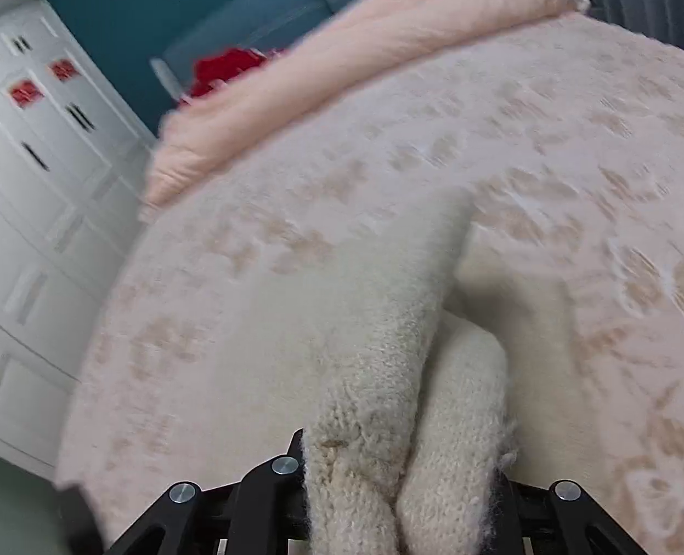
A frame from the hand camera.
Please report the distance between the lens and point (239,215).
A: 21 centimeters
B: 31 centimeters
C: 66 centimeters
D: 45 centimeters
=> C
Depth of point (276,322) from the viewer?
A: 79 centimeters
B: 39 centimeters
C: 162 centimeters
D: 332 centimeters
=> B
Is it the case that point (359,239) lies farther from the camera than point (350,98)?
A: No
B: Yes
=> A
What's the depth of point (186,353) in this frame?
A: 65 centimeters
B: 45 centimeters
=> B
Quick check: how far is point (493,77) from point (359,239)?
A: 51 centimeters
B: 104 centimeters
C: 25 centimeters
D: 12 centimeters
=> A
Camera-to-point (493,77) range?
A: 111 centimeters
B: 58 centimeters
=> B
